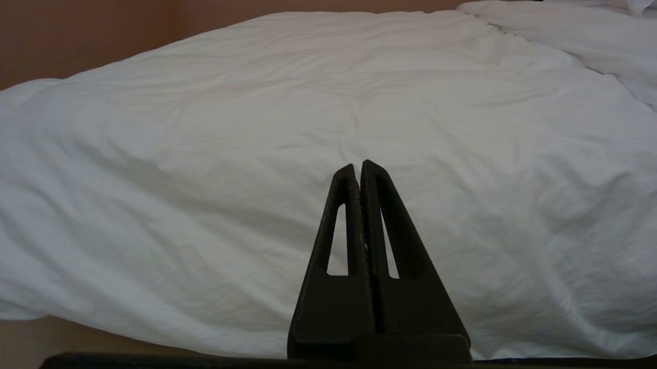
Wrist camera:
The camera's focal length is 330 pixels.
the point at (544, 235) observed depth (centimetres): 42.8
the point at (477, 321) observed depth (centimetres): 46.3
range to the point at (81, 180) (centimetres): 50.0
